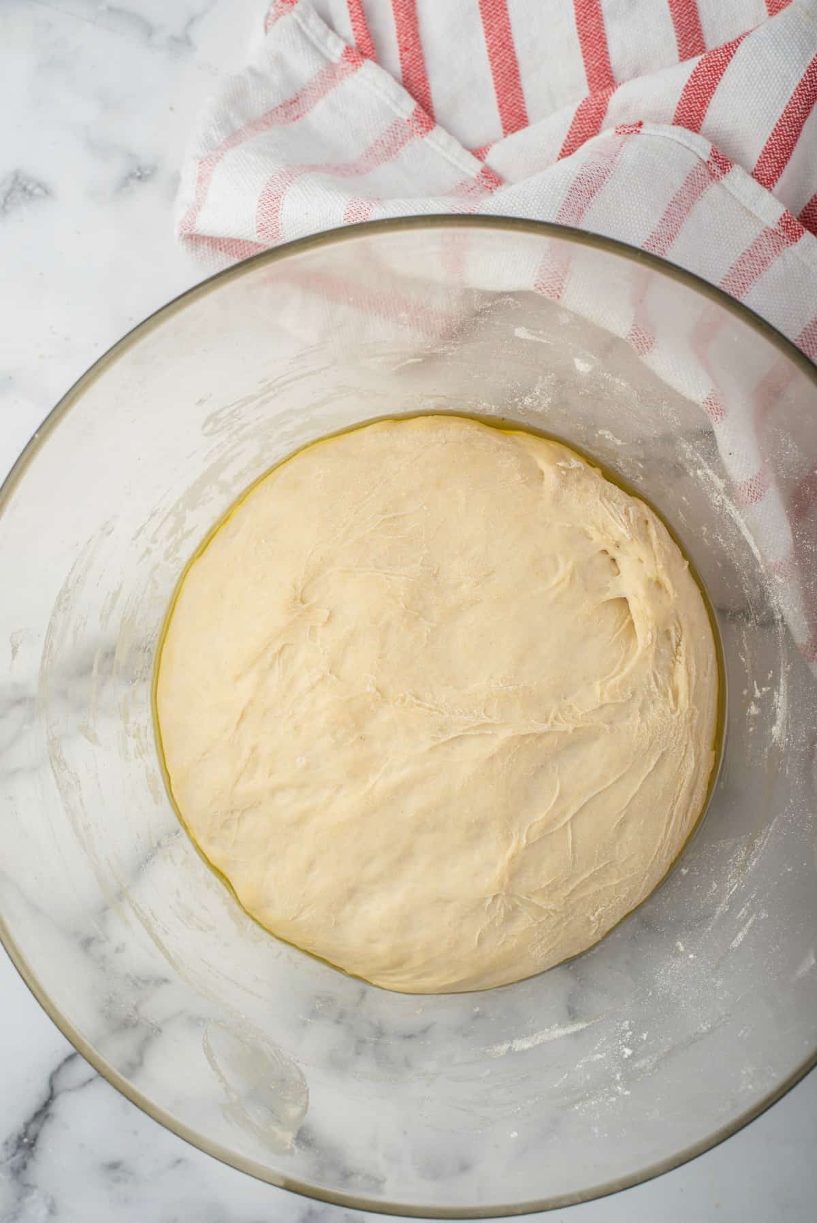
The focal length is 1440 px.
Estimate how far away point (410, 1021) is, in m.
0.475
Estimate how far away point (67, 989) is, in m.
0.434
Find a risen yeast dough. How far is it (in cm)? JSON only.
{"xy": [440, 704], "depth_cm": 43.7}
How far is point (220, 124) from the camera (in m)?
0.463
